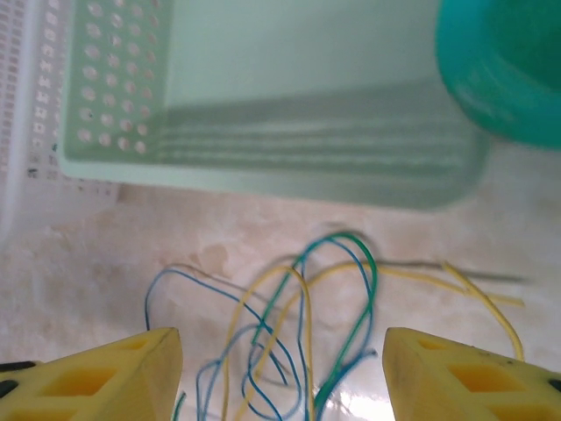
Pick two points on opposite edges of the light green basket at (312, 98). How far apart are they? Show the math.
True span ≈ 24.3 cm
Edges: (64, 103), (451, 103)
Span in the image = 451 - 64 = 387 px
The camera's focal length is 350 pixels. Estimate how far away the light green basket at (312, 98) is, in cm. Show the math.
Depth = focal length * true span / span in the image = 350 * 24.3 / 387 = 22.0 cm
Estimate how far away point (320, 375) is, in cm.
22.4
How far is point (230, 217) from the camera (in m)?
0.26
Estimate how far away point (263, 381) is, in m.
0.24
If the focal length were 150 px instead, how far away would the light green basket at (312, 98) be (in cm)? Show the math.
Depth = focal length * true span / span in the image = 150 * 24.3 / 387 = 9.4 cm
